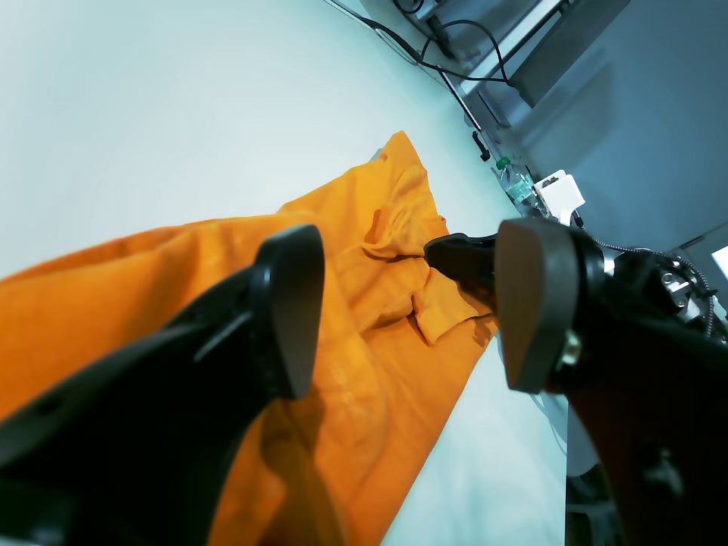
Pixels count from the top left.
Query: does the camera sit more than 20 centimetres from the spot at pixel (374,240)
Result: Yes
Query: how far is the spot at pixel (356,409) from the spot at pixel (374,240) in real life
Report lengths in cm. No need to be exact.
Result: About 13 centimetres.
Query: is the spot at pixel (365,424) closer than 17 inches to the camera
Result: Yes
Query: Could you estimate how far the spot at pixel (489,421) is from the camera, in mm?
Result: About 303 millimetres from the camera.
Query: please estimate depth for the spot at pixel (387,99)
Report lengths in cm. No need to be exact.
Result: Its depth is about 58 centimetres.
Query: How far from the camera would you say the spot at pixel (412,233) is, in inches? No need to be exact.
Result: Roughly 14 inches from the viewpoint.
